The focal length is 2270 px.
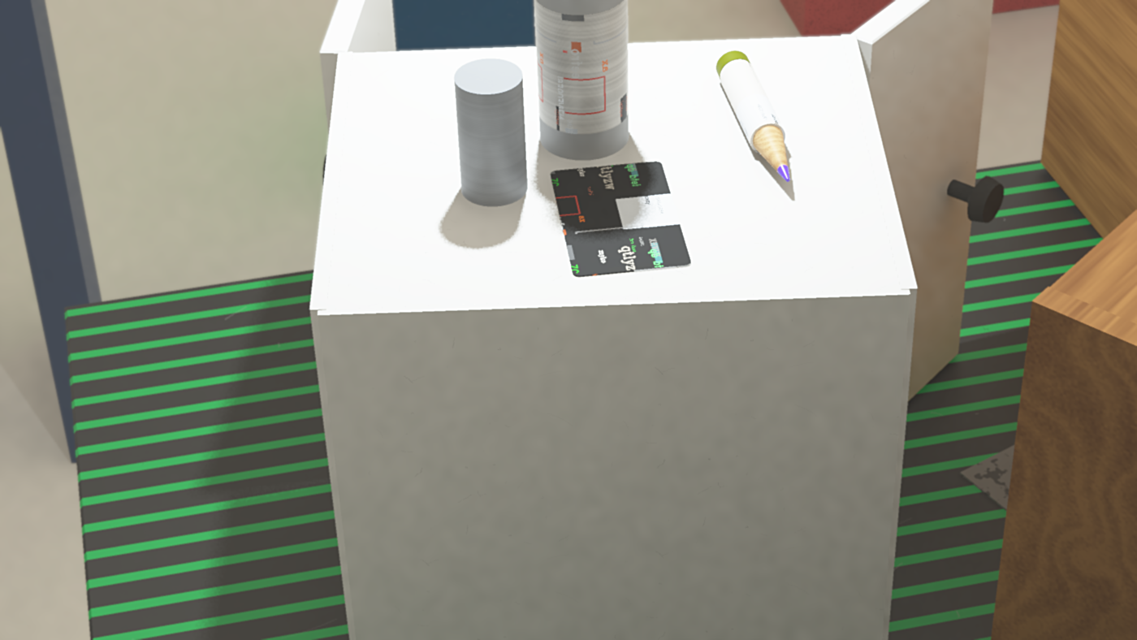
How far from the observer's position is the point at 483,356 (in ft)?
3.323

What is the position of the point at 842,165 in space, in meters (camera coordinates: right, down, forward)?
(0.130, -0.074, 1.079)

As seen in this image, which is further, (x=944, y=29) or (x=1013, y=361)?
(x=1013, y=361)

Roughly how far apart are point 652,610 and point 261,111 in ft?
7.434

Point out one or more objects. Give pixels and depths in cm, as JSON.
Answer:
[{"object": "cylinder", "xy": [491, 131], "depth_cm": 103.4}, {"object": "marker", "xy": [754, 109], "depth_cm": 108.9}]

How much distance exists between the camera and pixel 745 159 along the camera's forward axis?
1085 mm

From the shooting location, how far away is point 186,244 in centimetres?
302.1

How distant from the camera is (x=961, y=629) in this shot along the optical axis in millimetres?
1234

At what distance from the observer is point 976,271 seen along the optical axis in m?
1.493

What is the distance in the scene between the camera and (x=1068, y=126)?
5.025 feet

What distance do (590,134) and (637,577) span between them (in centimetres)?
21.5

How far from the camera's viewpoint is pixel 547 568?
1.092 meters

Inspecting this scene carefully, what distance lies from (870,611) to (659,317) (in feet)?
0.700

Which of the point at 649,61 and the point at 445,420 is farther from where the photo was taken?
the point at 649,61

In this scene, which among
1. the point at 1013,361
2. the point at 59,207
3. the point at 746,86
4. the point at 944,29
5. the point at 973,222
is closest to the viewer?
the point at 746,86

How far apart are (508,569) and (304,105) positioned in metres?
2.266

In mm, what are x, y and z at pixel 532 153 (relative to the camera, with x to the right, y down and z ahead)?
(-17, -80, 1094)

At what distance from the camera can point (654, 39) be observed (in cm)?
341.3
